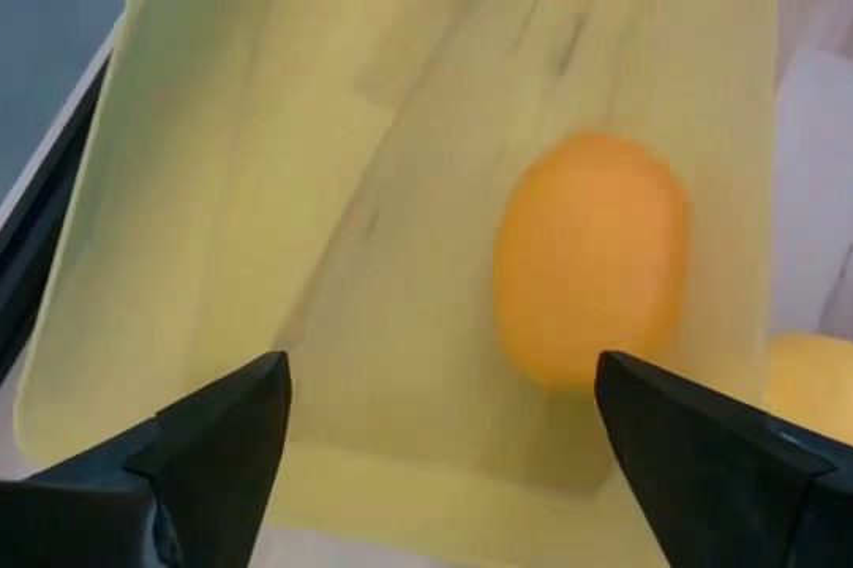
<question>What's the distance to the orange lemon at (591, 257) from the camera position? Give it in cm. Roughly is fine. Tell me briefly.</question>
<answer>About 14 centimetres.</answer>
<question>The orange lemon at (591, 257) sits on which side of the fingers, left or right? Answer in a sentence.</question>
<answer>Pretty sure it's right.</answer>
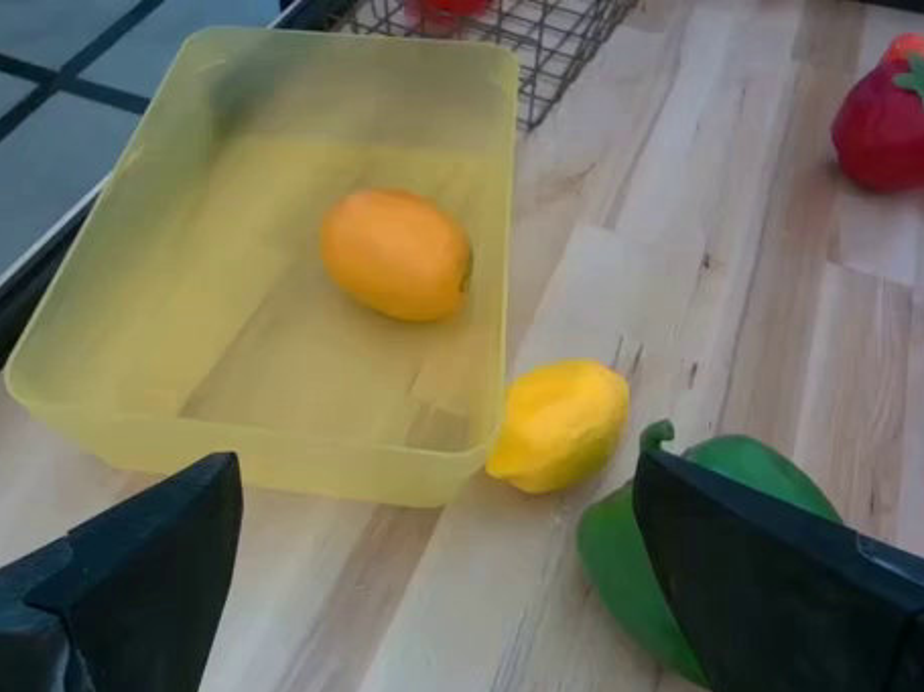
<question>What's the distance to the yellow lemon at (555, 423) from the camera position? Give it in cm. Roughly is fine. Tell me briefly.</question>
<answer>About 26 centimetres.</answer>
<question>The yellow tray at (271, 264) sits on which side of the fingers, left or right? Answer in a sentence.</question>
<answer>Pretty sure it's left.</answer>
